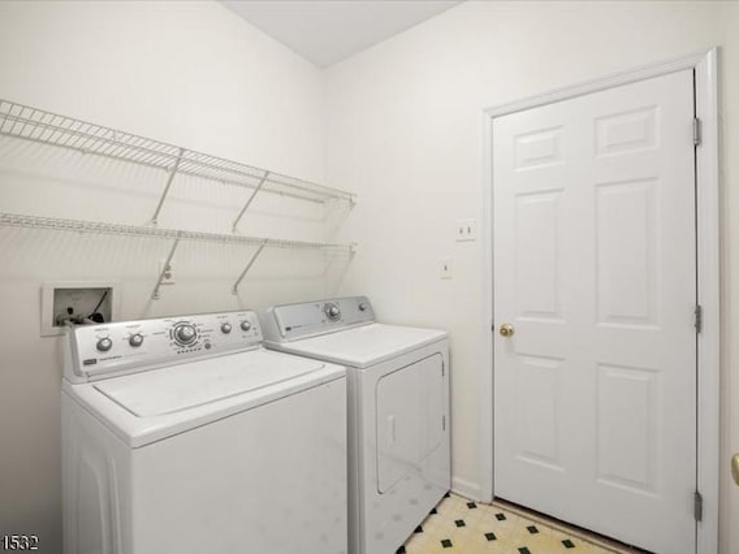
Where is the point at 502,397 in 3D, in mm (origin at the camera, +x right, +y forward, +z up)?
(721, 1880, -647)

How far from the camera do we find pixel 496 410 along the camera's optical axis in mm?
1904

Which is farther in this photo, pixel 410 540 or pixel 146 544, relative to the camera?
pixel 410 540

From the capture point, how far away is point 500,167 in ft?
6.14

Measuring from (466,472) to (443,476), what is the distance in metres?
0.15

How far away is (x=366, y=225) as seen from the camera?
244 centimetres

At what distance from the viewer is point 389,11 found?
2.08 meters

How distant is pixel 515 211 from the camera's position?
183 centimetres

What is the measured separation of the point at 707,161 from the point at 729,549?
151 centimetres

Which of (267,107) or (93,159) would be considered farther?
(267,107)

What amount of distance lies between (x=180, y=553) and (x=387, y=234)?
5.97ft

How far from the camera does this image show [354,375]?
4.69 feet

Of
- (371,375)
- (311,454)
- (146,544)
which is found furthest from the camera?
(371,375)

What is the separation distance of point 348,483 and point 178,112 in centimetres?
194

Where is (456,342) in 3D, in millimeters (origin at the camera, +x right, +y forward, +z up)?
(504, 2029, -379)

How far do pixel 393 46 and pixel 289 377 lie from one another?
2.16 meters

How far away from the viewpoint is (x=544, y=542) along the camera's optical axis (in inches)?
63.0

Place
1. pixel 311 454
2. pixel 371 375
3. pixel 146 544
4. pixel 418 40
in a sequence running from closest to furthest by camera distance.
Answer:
pixel 146 544
pixel 311 454
pixel 371 375
pixel 418 40

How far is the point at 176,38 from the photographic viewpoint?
184cm

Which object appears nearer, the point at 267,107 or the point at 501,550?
the point at 501,550

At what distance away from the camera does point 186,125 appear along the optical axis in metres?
1.88

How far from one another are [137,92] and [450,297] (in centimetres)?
187

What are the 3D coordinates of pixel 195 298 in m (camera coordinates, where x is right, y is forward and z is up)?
(-0.92, 1.93, -0.11)
